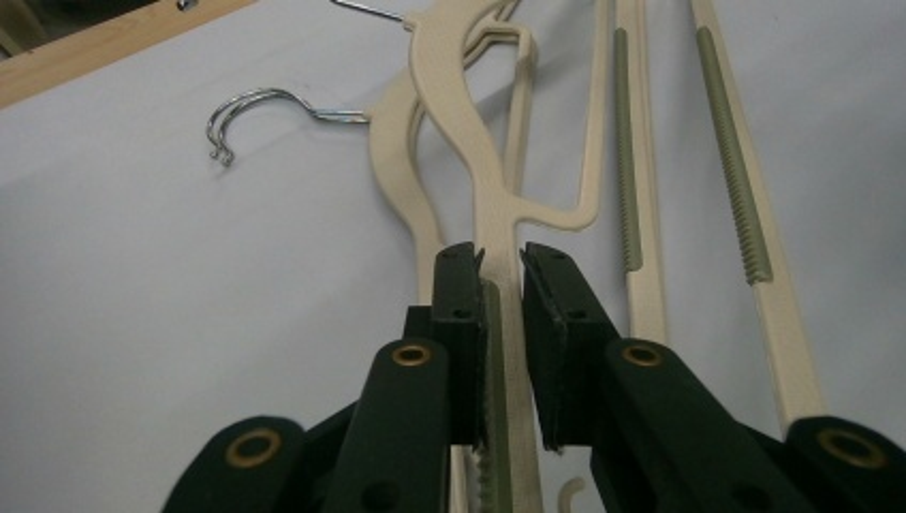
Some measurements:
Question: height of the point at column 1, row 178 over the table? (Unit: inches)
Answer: 0.0 in

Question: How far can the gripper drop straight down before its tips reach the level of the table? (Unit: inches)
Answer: 2.3 in

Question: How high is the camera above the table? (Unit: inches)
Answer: 6.3 in

